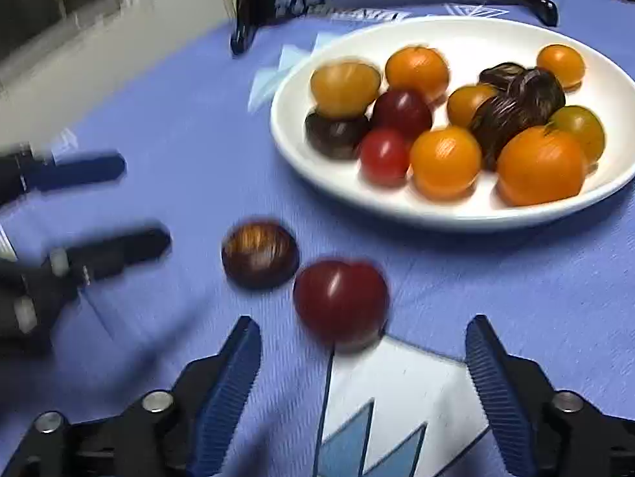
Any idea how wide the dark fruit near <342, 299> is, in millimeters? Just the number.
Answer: 38
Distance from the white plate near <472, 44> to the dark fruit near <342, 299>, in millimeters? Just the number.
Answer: 273
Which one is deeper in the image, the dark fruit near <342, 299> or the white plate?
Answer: white plate
